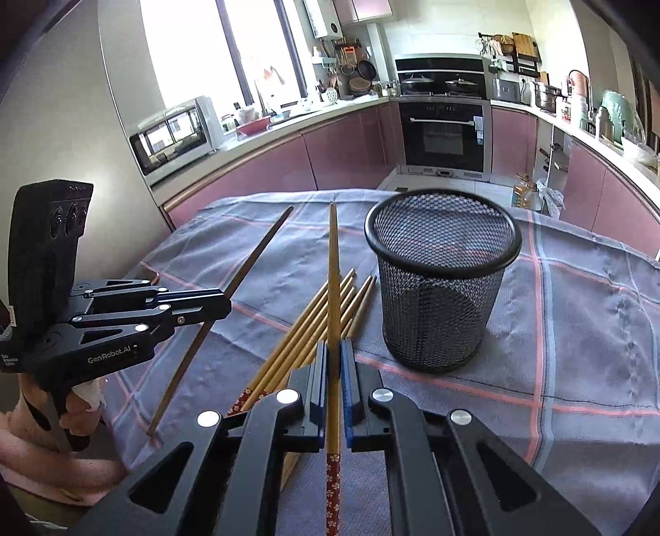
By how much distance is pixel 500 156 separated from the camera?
5.199 ft

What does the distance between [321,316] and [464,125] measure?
221.0 cm

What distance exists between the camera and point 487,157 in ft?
5.428

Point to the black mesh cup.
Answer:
[441, 280]

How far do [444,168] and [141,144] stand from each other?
2.239m

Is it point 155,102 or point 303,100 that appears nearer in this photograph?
point 155,102

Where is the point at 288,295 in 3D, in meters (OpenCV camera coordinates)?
(-0.042, 0.009, 0.246)

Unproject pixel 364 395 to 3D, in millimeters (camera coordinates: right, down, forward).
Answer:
(12, 38, 81)

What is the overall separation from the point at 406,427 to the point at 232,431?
5.2cm

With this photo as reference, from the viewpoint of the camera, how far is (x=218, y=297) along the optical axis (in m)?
0.159

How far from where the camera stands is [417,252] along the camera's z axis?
0.515ft

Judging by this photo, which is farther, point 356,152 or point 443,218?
point 356,152

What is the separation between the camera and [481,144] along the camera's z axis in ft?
5.280

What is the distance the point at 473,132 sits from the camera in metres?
1.566

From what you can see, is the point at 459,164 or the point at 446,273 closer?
the point at 446,273

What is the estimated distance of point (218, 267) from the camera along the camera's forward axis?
0.307 m

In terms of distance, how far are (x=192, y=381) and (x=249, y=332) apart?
7.2cm

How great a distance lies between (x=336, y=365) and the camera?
110 millimetres
